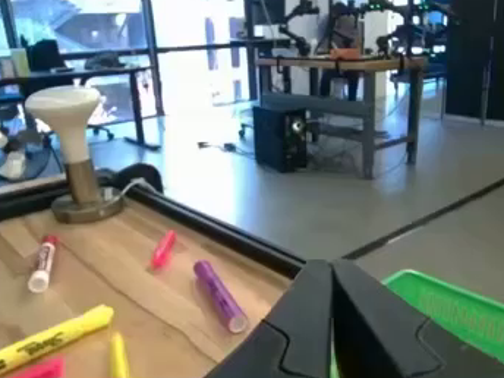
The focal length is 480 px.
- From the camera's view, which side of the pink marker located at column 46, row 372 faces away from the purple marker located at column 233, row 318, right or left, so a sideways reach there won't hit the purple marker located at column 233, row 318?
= left
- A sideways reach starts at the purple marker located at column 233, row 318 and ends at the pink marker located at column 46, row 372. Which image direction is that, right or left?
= left
